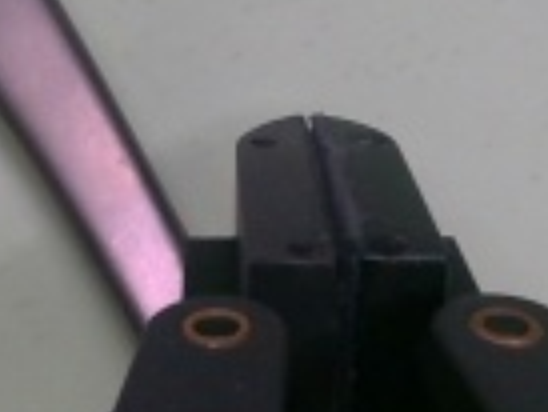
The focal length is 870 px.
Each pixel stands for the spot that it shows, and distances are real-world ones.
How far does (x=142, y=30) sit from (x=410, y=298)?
6.4cm

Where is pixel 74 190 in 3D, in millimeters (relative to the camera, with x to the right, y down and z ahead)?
(-26, -2, 112)

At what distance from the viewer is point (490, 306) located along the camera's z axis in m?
0.078

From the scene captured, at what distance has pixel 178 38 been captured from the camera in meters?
0.124

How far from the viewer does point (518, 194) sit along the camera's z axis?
122mm

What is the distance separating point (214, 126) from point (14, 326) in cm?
3.8

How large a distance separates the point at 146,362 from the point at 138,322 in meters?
0.039

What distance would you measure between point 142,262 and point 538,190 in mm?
56

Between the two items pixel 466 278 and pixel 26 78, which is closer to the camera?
pixel 466 278

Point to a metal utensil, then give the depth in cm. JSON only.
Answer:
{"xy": [26, 78], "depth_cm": 11.7}

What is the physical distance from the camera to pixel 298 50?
4.96 inches

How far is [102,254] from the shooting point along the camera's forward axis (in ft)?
0.359

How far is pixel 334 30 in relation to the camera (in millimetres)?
128

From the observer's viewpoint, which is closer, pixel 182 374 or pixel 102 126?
pixel 182 374

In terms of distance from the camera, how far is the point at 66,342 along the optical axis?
0.106 metres

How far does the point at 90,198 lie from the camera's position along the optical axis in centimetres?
11.2

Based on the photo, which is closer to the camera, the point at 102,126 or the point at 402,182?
the point at 402,182

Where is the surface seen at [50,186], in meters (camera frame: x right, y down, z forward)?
(-0.030, -0.003, 0.112)
